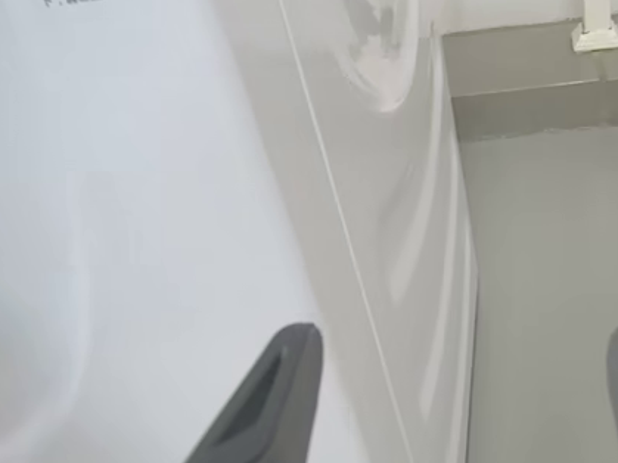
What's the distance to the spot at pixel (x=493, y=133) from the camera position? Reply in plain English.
Looks like 90 centimetres.

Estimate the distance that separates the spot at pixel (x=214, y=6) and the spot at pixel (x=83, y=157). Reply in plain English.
Approximately 7 centimetres.

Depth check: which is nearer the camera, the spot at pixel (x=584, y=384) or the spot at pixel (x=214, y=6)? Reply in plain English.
That would be the spot at pixel (x=214, y=6).

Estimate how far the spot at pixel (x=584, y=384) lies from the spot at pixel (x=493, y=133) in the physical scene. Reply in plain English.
approx 42 centimetres

